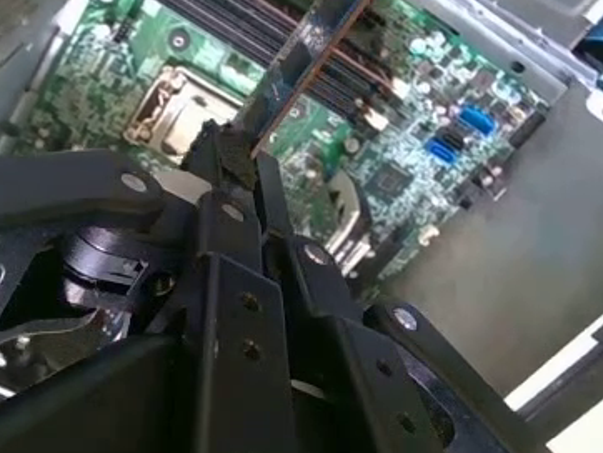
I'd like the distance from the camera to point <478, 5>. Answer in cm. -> 36.4 centimetres
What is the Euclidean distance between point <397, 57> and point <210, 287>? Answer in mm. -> 291 millimetres
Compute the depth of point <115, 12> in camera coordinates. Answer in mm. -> 330 millimetres
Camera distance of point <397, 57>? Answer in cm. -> 35.8 centimetres
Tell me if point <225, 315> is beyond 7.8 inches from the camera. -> no
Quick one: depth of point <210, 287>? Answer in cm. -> 9.2 centimetres
